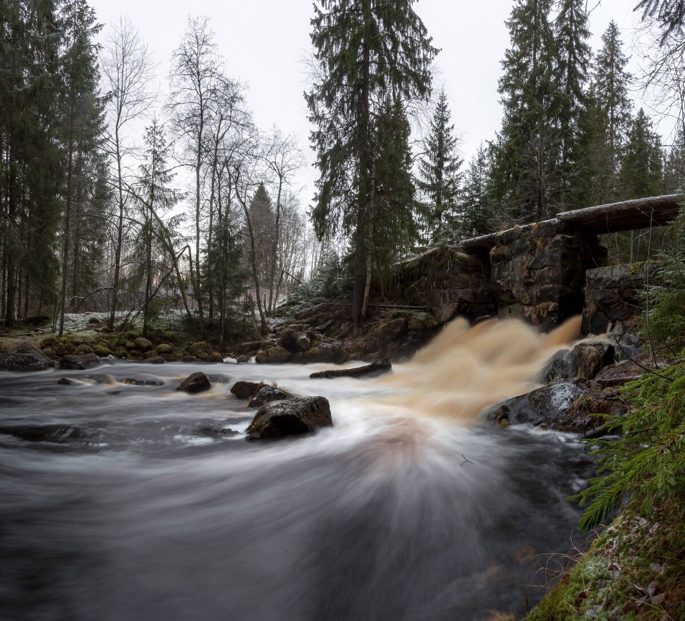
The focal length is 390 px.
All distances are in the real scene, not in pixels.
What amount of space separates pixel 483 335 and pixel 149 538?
33.4ft

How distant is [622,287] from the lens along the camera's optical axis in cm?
861

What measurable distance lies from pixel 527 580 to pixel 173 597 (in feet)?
7.96

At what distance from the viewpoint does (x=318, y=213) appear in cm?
1480

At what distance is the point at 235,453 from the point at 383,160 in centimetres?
1198

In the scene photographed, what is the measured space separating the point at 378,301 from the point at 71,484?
12.5 m

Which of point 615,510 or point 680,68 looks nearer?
point 615,510

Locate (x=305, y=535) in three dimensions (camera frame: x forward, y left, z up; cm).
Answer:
(358, 34, -207)

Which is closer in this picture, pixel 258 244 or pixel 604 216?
pixel 604 216

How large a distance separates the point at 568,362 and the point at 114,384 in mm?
10837

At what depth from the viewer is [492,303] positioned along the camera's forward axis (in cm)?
1295

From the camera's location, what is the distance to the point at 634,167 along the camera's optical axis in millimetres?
22641

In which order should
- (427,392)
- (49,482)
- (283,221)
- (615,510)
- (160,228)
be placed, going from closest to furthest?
(615,510), (49,482), (427,392), (160,228), (283,221)

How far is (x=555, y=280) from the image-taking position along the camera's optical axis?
10.2 m

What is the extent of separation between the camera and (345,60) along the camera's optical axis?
44.5ft

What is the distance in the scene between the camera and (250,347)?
52.4 ft

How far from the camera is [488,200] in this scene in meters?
16.4

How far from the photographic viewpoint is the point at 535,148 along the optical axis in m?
17.1

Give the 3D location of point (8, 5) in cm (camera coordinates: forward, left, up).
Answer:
(1315, 1132, 1031)

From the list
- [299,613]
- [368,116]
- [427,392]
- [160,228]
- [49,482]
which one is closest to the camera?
[299,613]

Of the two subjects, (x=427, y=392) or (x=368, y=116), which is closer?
(x=427, y=392)

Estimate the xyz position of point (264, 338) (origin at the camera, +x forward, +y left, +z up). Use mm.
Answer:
(16703, 3352, -1215)

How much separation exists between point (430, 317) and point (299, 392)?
620cm
